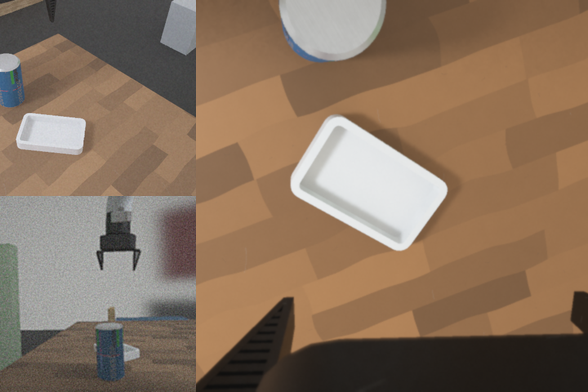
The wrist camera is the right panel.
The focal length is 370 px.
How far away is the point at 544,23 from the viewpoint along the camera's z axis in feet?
1.278

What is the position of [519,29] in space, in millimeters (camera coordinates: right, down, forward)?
(122, -163, 385)

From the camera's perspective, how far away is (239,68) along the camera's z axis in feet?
1.074

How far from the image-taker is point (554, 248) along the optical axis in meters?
0.487

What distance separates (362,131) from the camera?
0.355 metres

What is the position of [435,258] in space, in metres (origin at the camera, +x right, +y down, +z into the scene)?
(0.050, 0.073, 0.449)

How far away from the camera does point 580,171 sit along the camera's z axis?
0.459 metres

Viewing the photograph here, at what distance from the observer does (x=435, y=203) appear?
0.401 metres

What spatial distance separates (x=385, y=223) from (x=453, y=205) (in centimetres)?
8.0

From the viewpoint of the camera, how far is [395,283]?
0.446 meters

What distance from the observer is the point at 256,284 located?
0.401m

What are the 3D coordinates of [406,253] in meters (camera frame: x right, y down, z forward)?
(0.016, 0.066, 0.437)

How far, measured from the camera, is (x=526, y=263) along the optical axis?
48.4cm
